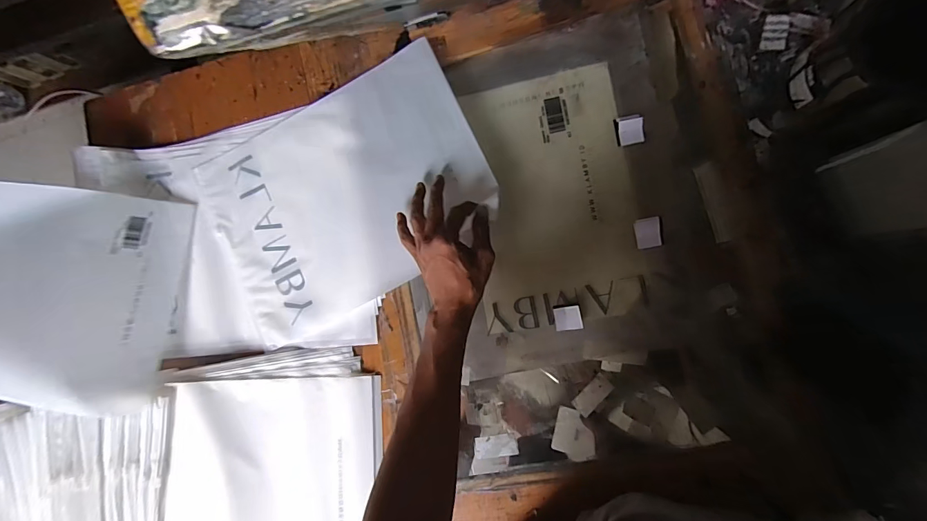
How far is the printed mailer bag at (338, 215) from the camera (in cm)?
56.7
